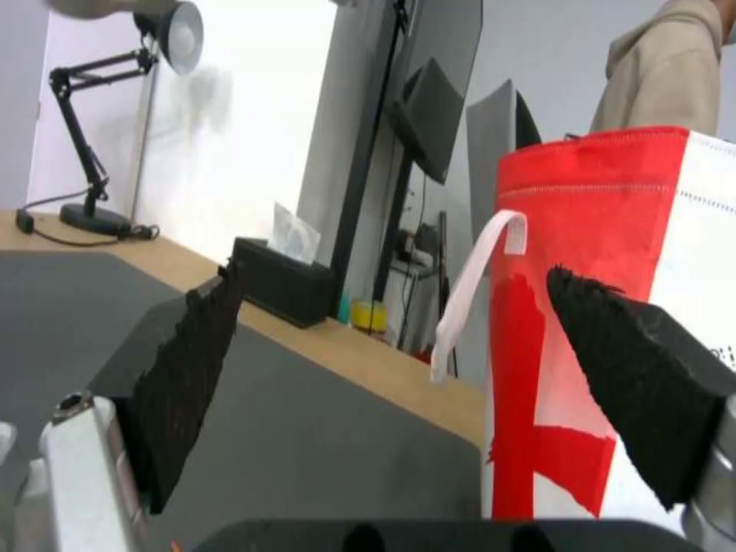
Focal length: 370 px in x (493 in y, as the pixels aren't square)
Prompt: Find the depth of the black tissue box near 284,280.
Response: 790 millimetres.

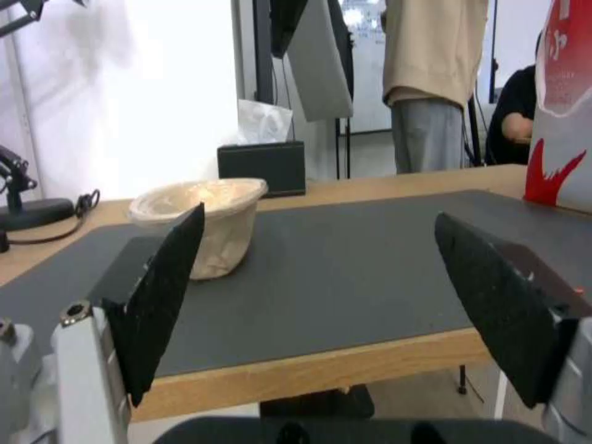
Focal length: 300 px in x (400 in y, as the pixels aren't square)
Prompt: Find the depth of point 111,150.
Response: 808 millimetres.

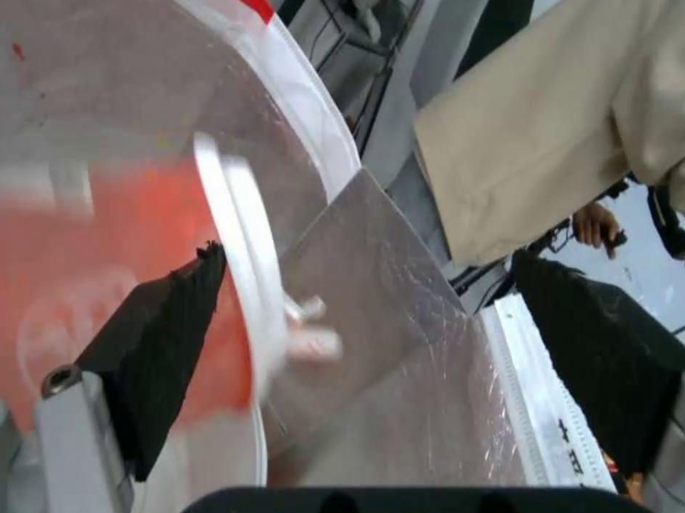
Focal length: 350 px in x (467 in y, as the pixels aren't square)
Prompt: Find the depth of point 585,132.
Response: 707 millimetres.

